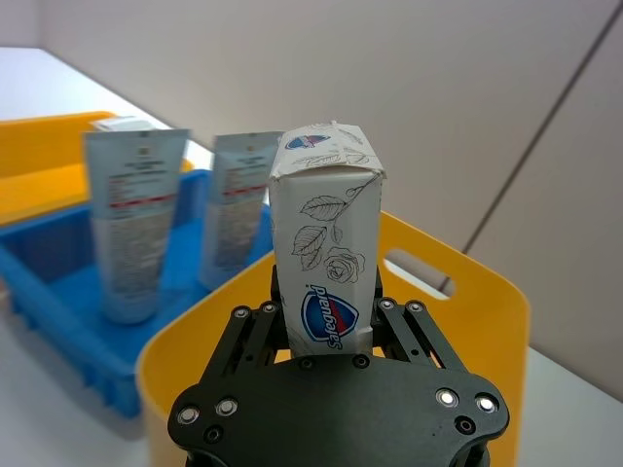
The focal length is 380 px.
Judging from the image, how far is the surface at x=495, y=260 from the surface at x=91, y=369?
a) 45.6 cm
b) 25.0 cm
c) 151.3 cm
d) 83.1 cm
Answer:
a) 45.6 cm
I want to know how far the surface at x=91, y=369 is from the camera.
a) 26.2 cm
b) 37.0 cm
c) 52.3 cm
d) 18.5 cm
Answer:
a) 26.2 cm
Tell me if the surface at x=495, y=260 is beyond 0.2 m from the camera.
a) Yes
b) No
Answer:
a) Yes
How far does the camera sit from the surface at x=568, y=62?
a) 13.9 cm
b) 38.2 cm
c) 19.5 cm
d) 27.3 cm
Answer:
b) 38.2 cm
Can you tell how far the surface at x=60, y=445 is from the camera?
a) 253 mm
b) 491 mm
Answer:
a) 253 mm
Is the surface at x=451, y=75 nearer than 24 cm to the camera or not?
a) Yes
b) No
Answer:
b) No
